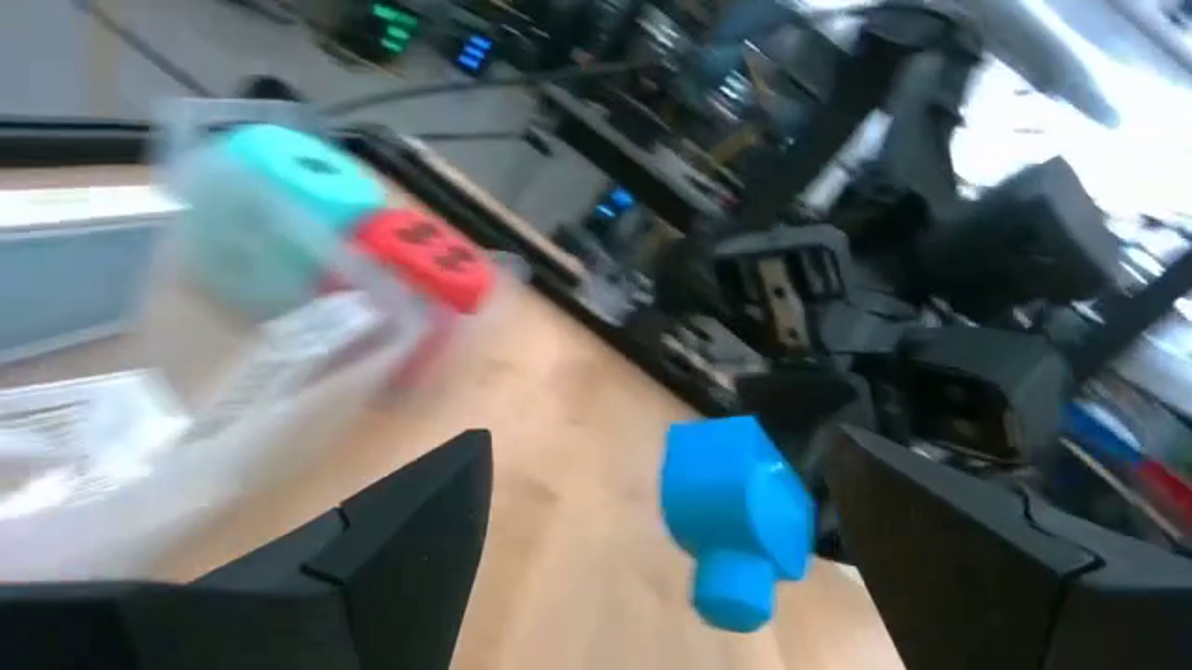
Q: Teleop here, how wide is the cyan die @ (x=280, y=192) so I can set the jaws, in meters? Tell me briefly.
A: Width-wise, the cyan die @ (x=280, y=192) comes in at 0.083 meters.
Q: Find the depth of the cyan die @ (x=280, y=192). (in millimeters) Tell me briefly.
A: The camera sees the cyan die @ (x=280, y=192) at a depth of 305 millimeters.
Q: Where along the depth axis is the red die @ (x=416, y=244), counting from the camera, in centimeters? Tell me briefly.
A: The range from the camera to the red die @ (x=416, y=244) is 34.1 centimeters.
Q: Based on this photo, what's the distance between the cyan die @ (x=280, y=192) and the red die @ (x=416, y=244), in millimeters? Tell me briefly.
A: The Euclidean distance from the cyan die @ (x=280, y=192) to the red die @ (x=416, y=244) measures 72 millimeters.
